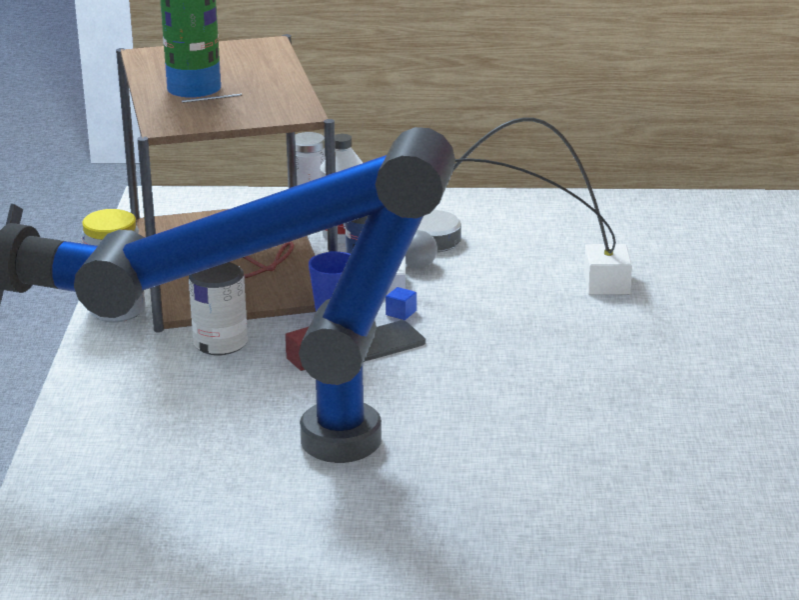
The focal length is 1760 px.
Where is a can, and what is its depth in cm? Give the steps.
Location: (219, 309)
Endpoints: (191, 311), (244, 307)
Apparent size = √((244 − 191)² + (311 − 307)²) = 53 px
Physical size ≈ 7.2 cm
Depth = focal length × physical size / apparent size = 1760 × 7.2 / 53 = 239.1 cm
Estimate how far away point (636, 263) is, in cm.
261.8
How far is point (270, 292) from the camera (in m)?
2.523
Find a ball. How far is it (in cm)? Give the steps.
Location: (421, 250)
Endpoints: (414, 267), (430, 235)
Apparent size = √((430 − 414)² + (267 − 235)²) = 36 px
Physical size ≈ 5.3 cm
Depth = focal length × physical size / apparent size = 1760 × 5.3 / 36 = 259.1 cm
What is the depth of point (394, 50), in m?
2.974
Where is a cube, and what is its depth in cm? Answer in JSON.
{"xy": [400, 303], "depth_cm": 245.8}
